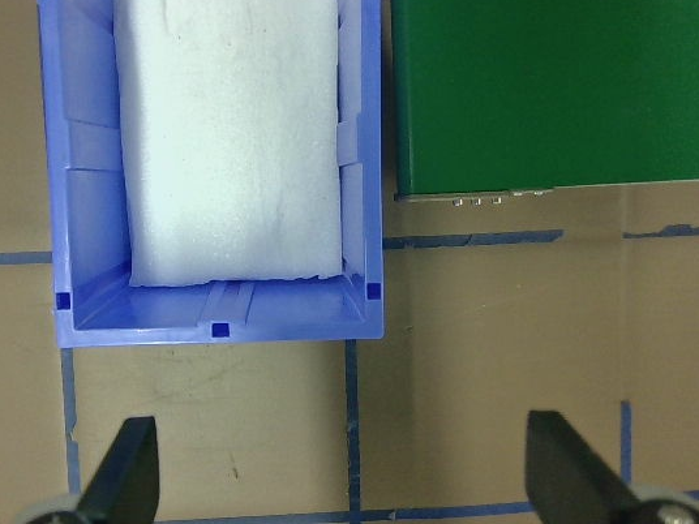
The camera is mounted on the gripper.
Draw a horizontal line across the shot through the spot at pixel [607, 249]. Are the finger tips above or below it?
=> below
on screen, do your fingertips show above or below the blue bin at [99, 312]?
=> below
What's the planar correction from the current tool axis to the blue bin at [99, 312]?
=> 0.143 m left / 0.037 m down
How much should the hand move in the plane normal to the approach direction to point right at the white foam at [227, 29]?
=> 0.063 m left / 0.164 m up
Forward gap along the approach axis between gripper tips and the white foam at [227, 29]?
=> 0.326 m
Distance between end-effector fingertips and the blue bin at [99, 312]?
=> 0.284 m
